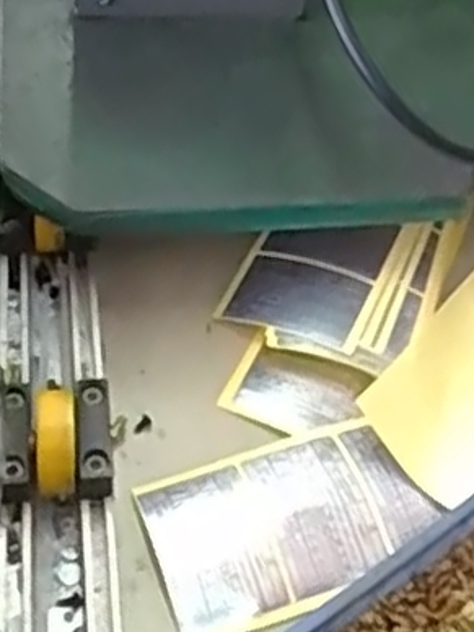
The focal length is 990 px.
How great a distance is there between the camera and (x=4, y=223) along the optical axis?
1.763 ft

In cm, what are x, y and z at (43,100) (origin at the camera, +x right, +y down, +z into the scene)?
(-11.3, -12.5, 56.6)

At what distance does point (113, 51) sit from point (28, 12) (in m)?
0.064

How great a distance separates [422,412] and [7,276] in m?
0.235

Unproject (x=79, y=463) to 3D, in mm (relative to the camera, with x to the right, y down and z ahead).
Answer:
(-71, 65, 454)

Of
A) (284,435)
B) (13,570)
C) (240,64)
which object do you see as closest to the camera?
(13,570)

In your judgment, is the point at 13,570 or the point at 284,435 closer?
the point at 13,570

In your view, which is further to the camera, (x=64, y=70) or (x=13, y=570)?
(x=64, y=70)

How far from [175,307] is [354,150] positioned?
0.137 metres

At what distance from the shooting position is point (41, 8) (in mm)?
613

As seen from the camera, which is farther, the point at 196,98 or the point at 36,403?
the point at 196,98

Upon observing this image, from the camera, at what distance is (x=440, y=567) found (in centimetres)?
47.1

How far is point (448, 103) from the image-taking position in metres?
0.595

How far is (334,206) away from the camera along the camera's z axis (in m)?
0.537

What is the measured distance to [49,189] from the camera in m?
0.521

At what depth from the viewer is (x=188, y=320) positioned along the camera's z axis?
0.577 m

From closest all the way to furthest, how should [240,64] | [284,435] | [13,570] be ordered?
[13,570] → [284,435] → [240,64]

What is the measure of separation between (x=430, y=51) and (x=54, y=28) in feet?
0.785

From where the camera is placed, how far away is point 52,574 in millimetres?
461

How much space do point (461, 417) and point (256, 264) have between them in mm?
146

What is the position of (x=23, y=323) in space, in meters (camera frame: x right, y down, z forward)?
(-0.114, 0.003, 0.534)

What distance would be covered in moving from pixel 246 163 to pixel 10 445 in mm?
190

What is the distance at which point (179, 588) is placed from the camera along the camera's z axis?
0.476 meters
